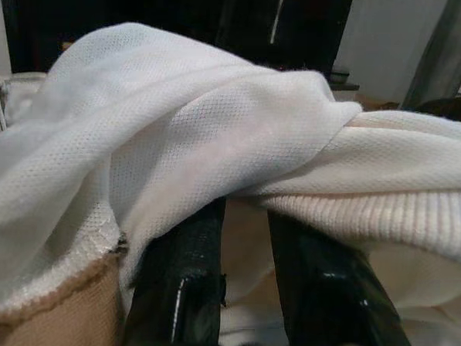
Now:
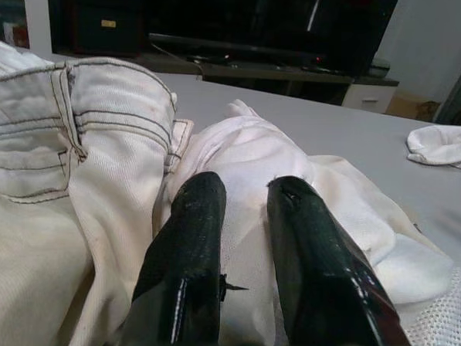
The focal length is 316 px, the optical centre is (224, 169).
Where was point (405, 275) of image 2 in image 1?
hidden
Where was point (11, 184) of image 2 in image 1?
out of view
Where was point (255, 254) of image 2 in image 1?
hidden
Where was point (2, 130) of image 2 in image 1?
out of view
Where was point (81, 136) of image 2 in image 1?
hidden
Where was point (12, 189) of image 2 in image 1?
out of view
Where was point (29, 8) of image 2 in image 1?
out of view
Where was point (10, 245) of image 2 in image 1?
out of view
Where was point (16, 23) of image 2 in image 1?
out of view
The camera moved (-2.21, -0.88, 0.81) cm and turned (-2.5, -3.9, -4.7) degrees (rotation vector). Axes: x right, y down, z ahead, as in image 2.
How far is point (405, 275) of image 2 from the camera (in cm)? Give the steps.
In image 1: hidden, so can't triangulate
Estimated depth ≈ 11.2 cm
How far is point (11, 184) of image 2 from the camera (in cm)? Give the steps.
In image 1: out of view, so can't triangulate
Estimated depth ≈ 15.4 cm
